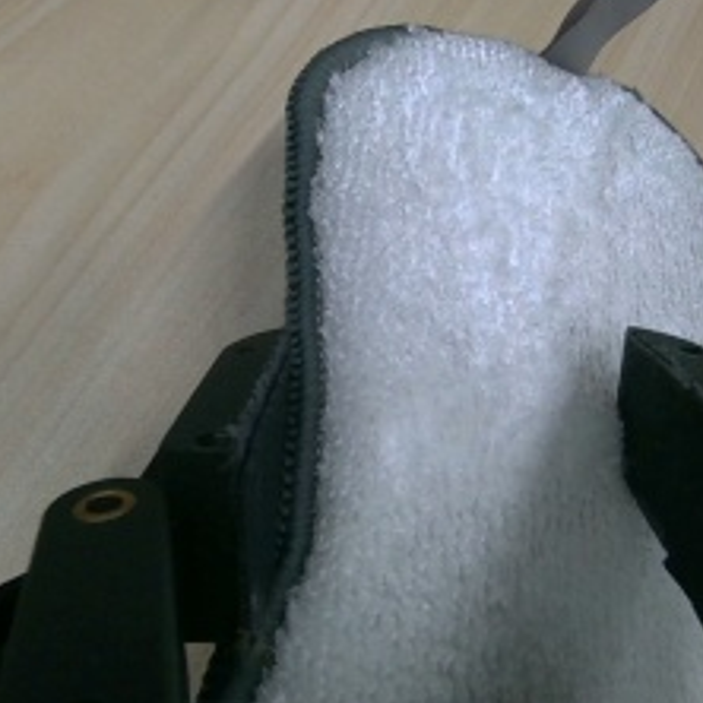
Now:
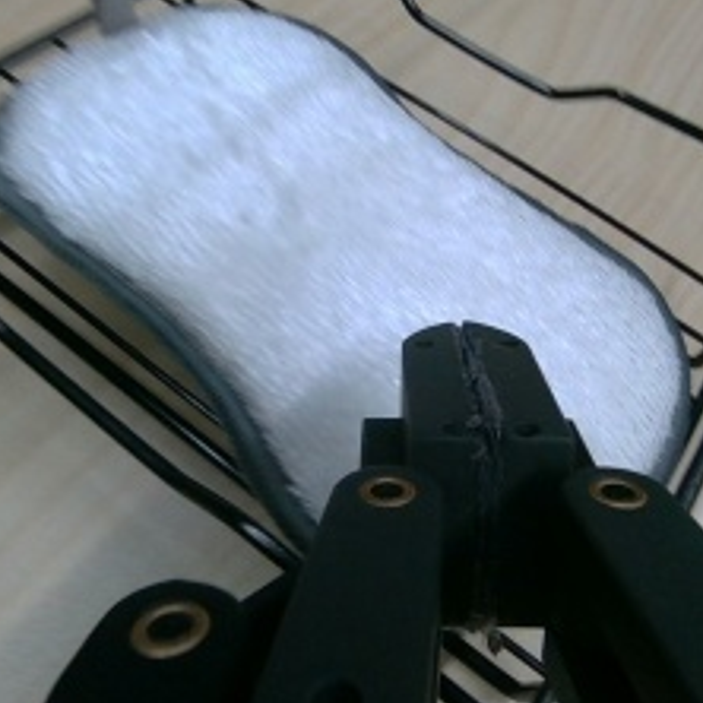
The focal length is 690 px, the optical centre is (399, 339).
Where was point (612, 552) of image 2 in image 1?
on the gripper
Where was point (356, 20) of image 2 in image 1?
out of view
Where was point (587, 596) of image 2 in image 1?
on the gripper
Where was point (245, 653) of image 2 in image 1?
on the gripper
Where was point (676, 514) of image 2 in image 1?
on the gripper
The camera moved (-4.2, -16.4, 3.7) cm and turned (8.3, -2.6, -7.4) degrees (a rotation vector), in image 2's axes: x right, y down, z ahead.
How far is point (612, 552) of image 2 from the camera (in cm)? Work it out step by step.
Same point in image 1: it moves with the camera, so can't triangulate
Depth by eye ≈ 6.3 cm
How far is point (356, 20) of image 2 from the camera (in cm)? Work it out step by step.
Same point in image 1: out of view, so can't triangulate
Depth by eye ≈ 26.4 cm
